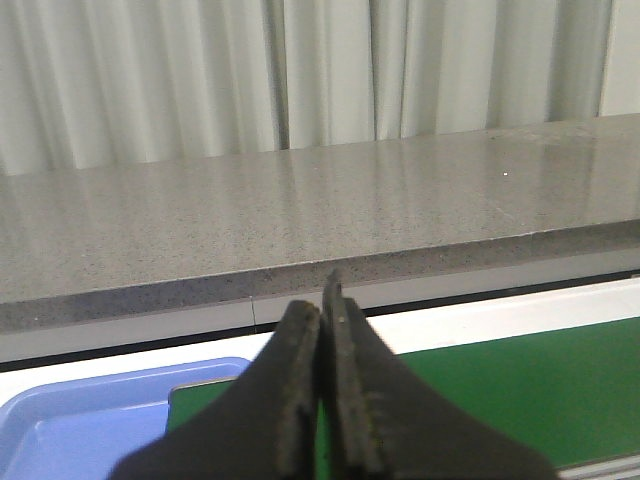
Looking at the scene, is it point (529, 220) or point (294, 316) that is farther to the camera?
point (529, 220)

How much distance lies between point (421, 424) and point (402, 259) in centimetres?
56.4

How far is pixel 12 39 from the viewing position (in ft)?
3.33

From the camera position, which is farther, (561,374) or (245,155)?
(245,155)

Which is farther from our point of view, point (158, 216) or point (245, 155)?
point (245, 155)

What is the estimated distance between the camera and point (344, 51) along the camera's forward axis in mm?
1108

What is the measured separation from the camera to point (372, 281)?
2.083 ft

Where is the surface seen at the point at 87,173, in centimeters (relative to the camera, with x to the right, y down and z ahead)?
(-51.8, -9.8, 109.7)

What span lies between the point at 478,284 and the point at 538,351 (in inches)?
8.55

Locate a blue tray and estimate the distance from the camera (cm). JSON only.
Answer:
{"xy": [91, 425], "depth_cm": 51.0}

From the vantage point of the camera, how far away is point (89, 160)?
3.666 feet

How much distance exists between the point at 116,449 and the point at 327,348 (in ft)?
1.51

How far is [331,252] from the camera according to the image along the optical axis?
634mm

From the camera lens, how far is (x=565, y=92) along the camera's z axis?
1.25 meters

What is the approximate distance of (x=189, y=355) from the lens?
60.8 centimetres

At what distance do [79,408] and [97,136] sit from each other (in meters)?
0.74

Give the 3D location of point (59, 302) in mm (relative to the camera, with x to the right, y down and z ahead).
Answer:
(-309, 100, 584)

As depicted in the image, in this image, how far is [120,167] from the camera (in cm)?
113.7
